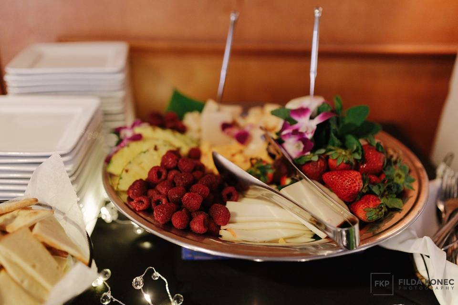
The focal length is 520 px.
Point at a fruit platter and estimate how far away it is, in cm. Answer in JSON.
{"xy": [245, 220], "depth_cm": 62.3}
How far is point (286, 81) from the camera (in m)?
0.946
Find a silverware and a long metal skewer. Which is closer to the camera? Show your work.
Silverware: pixel (289, 204), depth: about 61.4 cm
Long metal skewer: pixel (227, 55), depth: about 80.9 cm
Depths: 61.4 < 80.9
Answer: silverware
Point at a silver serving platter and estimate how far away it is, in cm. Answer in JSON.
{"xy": [300, 250], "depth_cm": 57.7}
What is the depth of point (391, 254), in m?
0.653
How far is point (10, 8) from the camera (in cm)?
84.6
